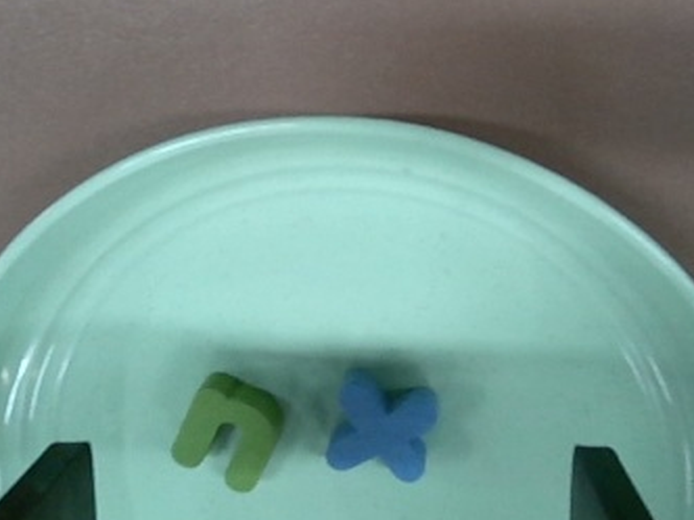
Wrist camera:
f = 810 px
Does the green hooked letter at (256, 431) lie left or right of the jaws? Left, judging by the image.
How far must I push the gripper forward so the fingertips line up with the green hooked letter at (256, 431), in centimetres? 3.4 cm ahead.
